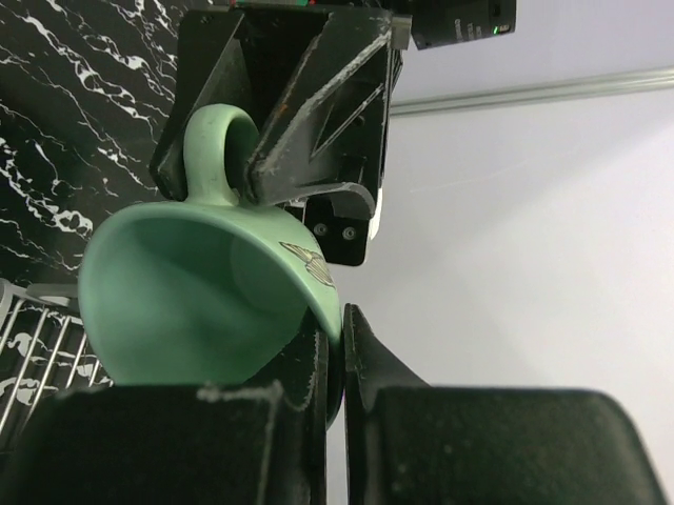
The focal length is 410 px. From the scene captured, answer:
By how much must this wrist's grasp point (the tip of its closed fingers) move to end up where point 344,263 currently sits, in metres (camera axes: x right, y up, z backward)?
(0.004, 0.015, -0.106)

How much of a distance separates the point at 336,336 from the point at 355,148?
0.101m

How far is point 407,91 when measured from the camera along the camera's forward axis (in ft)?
3.227

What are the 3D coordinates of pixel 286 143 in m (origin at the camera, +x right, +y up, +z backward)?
(-0.015, 0.031, -0.112)

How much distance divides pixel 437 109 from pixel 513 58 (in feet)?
0.654

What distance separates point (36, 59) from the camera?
0.394 meters

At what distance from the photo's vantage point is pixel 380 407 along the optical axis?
36mm

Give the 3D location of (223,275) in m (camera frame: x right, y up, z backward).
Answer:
(-0.048, -0.007, -0.168)

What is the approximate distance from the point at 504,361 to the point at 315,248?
0.719 metres

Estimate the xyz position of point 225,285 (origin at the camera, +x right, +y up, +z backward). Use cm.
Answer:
(-4.8, -1.2, -17.0)

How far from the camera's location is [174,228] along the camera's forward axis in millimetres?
136

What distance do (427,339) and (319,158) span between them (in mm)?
719

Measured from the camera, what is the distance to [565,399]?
33mm

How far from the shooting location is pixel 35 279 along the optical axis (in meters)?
0.393

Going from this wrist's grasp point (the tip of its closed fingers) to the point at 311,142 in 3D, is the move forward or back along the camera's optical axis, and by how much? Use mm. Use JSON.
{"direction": "back", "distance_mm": 18}

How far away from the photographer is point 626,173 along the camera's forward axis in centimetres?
81.1

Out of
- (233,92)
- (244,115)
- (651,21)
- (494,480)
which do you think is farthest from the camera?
(651,21)

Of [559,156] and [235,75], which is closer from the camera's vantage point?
[235,75]

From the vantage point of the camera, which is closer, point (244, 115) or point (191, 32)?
point (244, 115)

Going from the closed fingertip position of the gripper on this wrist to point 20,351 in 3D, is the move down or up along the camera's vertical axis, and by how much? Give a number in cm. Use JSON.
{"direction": "down", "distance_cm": 6.9}

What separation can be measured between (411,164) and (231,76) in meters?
0.883

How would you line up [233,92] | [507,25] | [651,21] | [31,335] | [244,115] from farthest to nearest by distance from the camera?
[651,21], [31,335], [507,25], [233,92], [244,115]

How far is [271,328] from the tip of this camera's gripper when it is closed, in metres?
0.037

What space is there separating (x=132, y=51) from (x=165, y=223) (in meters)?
0.484

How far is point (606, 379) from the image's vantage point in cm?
69.2

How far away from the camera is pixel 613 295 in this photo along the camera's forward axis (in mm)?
737

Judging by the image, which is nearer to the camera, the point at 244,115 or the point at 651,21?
the point at 244,115
